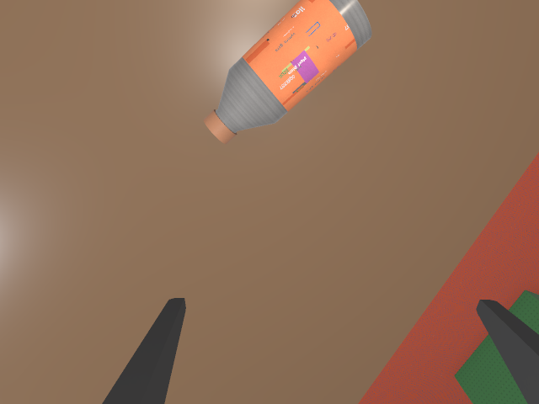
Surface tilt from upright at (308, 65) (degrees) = 74
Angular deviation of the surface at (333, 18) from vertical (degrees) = 81
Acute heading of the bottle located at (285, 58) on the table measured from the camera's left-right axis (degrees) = 41
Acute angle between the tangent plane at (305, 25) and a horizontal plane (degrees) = 30
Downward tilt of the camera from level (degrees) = 66
